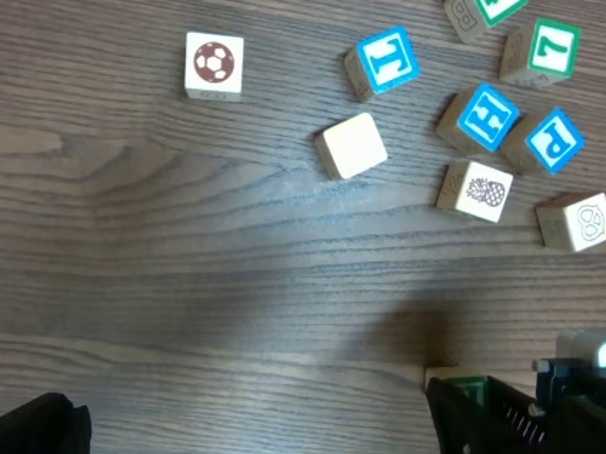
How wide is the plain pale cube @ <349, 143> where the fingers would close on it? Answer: ~3.4 centimetres
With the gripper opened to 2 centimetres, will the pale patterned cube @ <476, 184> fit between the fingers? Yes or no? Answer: no
